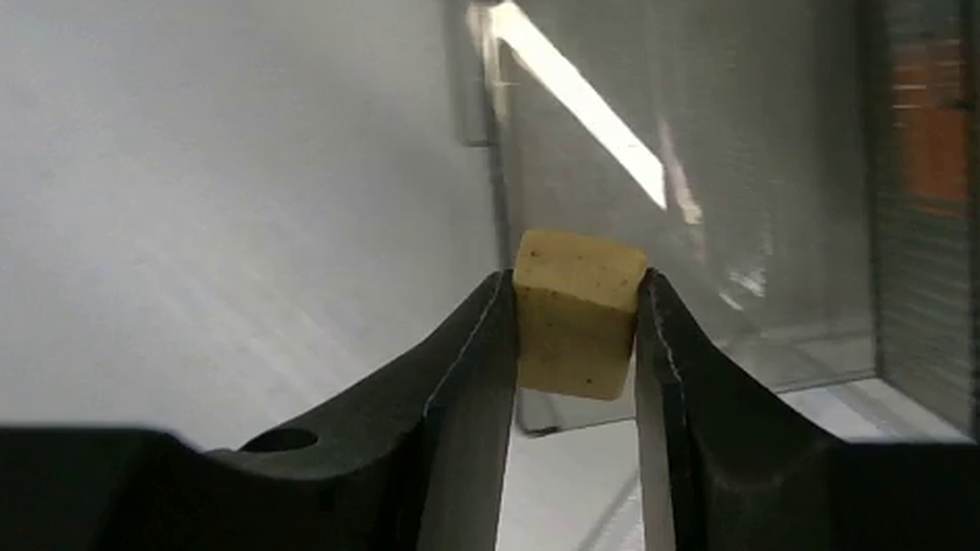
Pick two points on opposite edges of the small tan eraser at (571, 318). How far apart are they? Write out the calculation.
True size ≈ 3.0 cm
Edges: (559, 392), (586, 237)
Size in pixels = √((586 − 559)² + (392 − 237)²) = 157 px
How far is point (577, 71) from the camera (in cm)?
27.9
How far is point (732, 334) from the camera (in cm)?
29.9
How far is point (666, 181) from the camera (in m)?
0.289
